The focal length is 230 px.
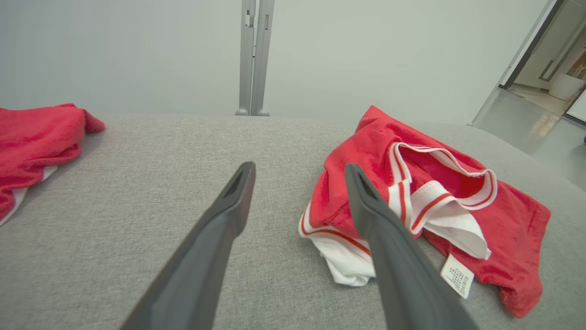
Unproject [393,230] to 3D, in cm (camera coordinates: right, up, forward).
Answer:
(3.2, -2.3, 7.0)

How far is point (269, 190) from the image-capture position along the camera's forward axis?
0.242 m

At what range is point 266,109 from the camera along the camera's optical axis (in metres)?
0.716

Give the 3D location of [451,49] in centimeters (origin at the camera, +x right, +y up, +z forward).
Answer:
(54.8, 37.4, 75.0)

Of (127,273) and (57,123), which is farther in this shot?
(57,123)

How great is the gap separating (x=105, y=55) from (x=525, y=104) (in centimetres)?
418.3

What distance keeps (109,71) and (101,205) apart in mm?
521

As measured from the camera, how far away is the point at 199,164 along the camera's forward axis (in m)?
0.259

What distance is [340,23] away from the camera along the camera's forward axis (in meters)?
0.613

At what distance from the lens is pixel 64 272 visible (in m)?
0.149

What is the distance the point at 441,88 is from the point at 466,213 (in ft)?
2.694

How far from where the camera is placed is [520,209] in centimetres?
26.4

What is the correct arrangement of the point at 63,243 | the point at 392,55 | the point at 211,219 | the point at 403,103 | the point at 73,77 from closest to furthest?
the point at 211,219 < the point at 63,243 < the point at 73,77 < the point at 392,55 < the point at 403,103

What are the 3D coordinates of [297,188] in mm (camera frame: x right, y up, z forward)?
(6, -34, 251)

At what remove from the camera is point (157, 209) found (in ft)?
0.661

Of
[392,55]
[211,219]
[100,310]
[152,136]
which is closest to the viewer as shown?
[211,219]

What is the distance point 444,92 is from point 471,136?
43.9cm

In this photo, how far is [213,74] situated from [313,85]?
299 millimetres

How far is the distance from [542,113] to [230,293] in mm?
4021

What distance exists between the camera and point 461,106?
925mm

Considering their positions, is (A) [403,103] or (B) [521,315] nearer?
(B) [521,315]

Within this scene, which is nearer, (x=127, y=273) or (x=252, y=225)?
(x=127, y=273)

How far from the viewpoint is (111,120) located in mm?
315
